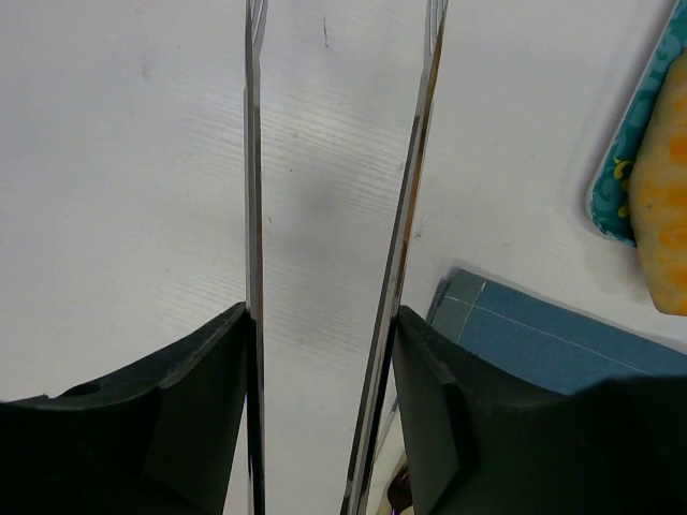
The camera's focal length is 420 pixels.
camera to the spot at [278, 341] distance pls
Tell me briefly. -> Estimated at 0.280 m.
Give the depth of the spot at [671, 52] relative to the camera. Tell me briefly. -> I'd estimate 0.250 m.
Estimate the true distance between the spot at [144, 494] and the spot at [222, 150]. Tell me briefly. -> Approximately 0.216 m.
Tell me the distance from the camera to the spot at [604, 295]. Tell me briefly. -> Its depth is about 0.285 m.
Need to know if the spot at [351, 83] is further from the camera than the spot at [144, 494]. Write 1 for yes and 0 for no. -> 1
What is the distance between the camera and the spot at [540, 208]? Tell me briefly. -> Estimated at 0.270 m.
